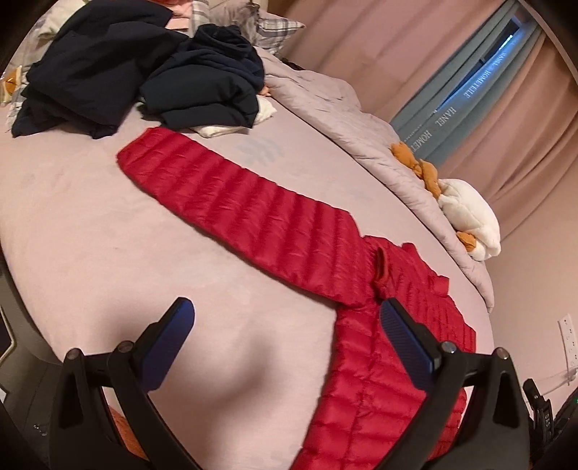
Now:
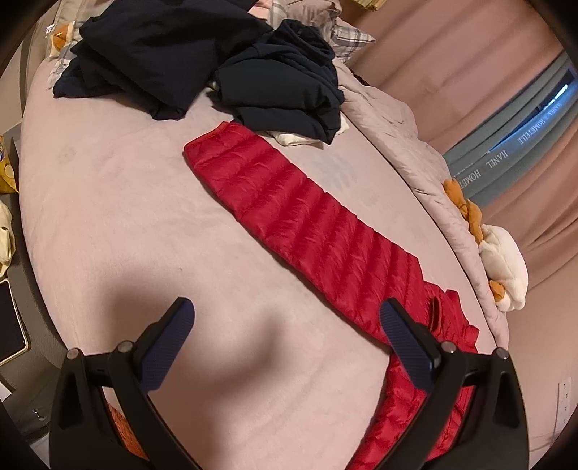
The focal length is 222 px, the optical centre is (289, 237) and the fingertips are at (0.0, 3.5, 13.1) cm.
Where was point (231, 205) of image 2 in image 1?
[153, 192]
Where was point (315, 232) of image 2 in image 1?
[229, 201]
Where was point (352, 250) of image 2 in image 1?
[271, 212]
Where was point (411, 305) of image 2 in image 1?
[344, 255]
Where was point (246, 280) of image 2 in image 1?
[170, 250]
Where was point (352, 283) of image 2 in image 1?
[272, 241]
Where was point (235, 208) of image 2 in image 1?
[157, 193]
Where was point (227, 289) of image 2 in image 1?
[153, 259]
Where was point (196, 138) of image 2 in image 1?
[125, 146]
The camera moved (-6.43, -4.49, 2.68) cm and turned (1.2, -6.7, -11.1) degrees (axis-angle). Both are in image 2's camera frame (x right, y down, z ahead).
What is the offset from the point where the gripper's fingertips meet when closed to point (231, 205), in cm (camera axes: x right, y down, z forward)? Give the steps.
In image 1: (153, 192)
Lens distortion: too large to triangulate
Depth ≈ 22.3 cm
Right of the camera ≈ -6.0 cm
Down from the camera ≈ -3.3 cm
From the fingertips = (right, down, depth) - fingertips = (-6.0, -3.3, 22.3) - (0.0, 3.5, 13.1) = (-6.0, -6.8, 9.2) cm
If I closed now, would that point be between the fingertips? no
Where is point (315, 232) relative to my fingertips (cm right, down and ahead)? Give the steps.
In image 1: (229, 201)
Lens distortion: small
With the camera's turn undone = (229, 201) rotated by (-1.2, 6.7, 11.1) degrees = (263, 198)
Parallax in x = 263 - 315 = -52 px
Pixels from centre = 263 - 289 = -26 px
Depth = (focal length × move right - pixels from centre × move ahead) / parallax = (222 × (-6.43) - (-26) × 2.68) / (-52) = (-1427.46 - (-69.68)) / (-52) = -1357.78 / (-52) = 26.1 cm
Right of the camera = (x - centre x) × depth / focal length = (315 - 289) × 26.1 / 222 = 3.1 cm
Down from the camera = (y - centre y) × depth / focal length = (232 - 237) × 26.1 / 222 = -0.6 cm
From the fingertips = (right, down, depth) - fingertips = (3.1, -0.6, 26.1) - (0.0, 3.5, 13.1) = (3.1, -4.1, 13.0) cm
If I closed now, would that point be between the fingertips? no
